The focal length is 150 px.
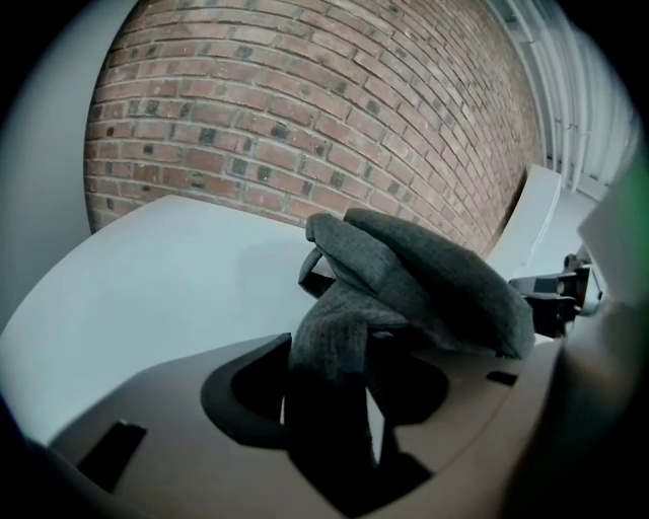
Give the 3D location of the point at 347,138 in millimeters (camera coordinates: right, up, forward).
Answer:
(64, 327, 343)

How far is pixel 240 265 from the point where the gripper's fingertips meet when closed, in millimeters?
235

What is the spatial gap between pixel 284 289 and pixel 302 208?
0.253 meters

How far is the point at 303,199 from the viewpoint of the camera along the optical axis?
0.415 m

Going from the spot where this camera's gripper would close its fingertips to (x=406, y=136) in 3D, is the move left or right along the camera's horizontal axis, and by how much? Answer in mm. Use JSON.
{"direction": "right", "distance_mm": 247}

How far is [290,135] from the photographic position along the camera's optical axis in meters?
0.311

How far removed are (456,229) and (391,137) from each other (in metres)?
0.622

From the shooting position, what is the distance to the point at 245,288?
247 mm

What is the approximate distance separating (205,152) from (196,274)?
0.308m

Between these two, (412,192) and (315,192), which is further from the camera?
(412,192)

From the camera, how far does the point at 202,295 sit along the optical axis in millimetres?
199

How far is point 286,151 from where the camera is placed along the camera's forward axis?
0.332 metres

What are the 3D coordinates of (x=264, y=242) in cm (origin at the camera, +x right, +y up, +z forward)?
(-13.8, 4.1, 34.1)

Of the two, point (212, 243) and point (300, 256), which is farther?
point (300, 256)

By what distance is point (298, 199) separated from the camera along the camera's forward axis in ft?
1.350

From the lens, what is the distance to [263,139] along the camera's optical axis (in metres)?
0.301

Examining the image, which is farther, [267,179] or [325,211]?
[325,211]

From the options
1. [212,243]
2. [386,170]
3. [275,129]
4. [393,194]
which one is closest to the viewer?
[212,243]

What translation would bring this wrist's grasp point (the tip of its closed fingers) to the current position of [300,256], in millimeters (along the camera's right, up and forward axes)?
(-64, 61, 262)

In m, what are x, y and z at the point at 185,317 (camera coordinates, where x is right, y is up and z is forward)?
(-0.195, -0.081, 0.164)

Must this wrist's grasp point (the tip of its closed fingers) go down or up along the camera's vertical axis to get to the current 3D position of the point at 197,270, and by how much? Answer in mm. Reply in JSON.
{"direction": "up", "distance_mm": 36}

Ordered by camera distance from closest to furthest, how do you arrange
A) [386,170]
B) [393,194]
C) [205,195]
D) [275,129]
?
[275,129]
[205,195]
[386,170]
[393,194]

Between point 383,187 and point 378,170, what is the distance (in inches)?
2.22

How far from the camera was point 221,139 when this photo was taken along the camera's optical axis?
0.272 m

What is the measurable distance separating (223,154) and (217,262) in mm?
274

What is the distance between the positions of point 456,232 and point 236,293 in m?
0.992

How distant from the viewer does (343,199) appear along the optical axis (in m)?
0.442
